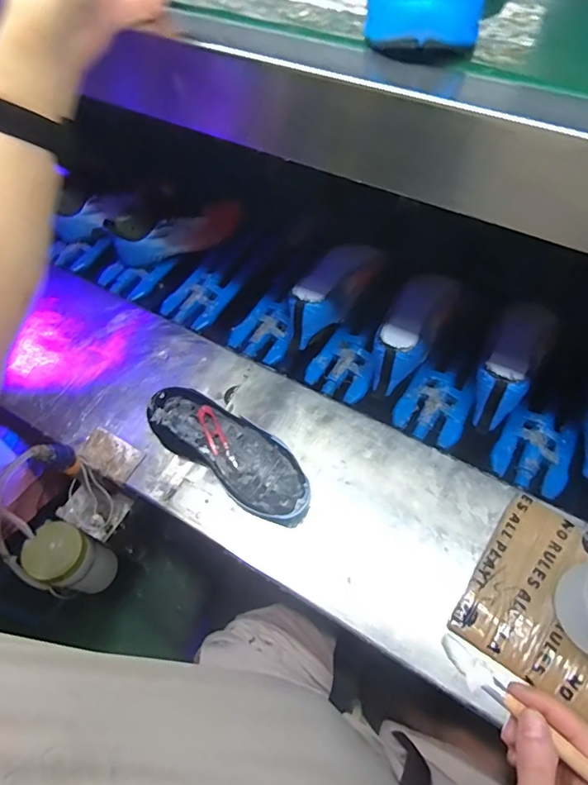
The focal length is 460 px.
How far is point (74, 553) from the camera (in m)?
0.615
